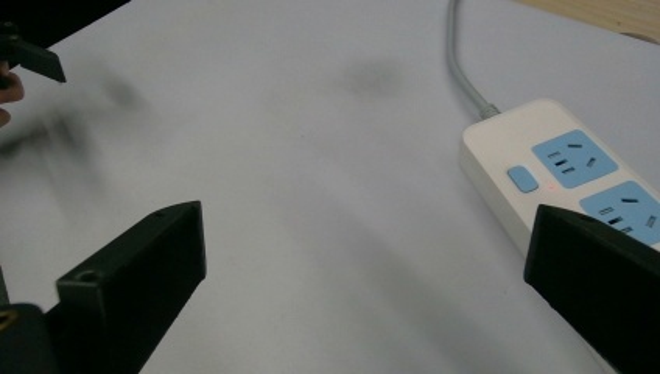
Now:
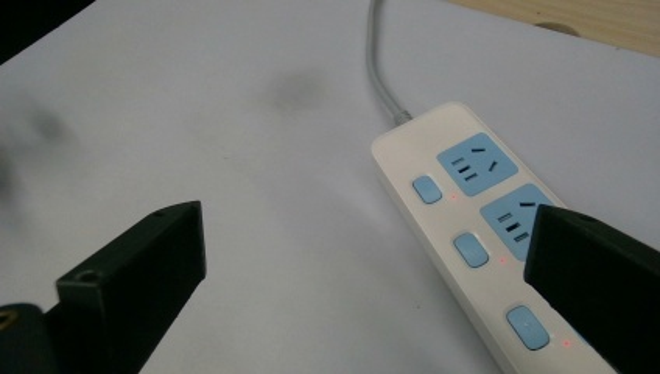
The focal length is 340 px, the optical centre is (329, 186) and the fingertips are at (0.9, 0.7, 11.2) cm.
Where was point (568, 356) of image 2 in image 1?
out of view
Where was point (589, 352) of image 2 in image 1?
out of view
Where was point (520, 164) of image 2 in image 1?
[620, 162]
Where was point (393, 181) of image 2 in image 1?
[486, 168]
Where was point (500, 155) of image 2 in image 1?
[598, 152]
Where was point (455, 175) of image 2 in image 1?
[551, 167]
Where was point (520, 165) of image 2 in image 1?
[620, 163]
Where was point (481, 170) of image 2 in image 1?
[579, 165]
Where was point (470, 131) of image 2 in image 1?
[566, 128]
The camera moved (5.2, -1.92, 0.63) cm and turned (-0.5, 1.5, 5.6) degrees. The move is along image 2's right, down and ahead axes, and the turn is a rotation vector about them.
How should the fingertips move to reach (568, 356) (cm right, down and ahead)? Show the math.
In image 1: out of view, so can't triangulate
Depth by eye: about 14.4 cm
Right of the camera: about 10.3 cm
Down from the camera: about 7.3 cm
Offset = (right, down, depth) - fingertips = (10.3, 7.3, 14.4) - (0.9, 0.7, 11.2) = (9.4, 6.6, 3.2) cm
Would the fingertips close on that exact spot? no
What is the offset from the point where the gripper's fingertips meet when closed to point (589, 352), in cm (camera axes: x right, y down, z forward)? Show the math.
In image 1: out of view, so can't triangulate
Depth by eye: about 14.3 cm
Right of the camera: about 11.1 cm
Down from the camera: about 7.1 cm
Offset = (right, down, depth) - fingertips = (11.1, 7.1, 14.3) - (0.9, 0.7, 11.2) = (10.2, 6.4, 3.1) cm
Would the fingertips close on that exact spot? no
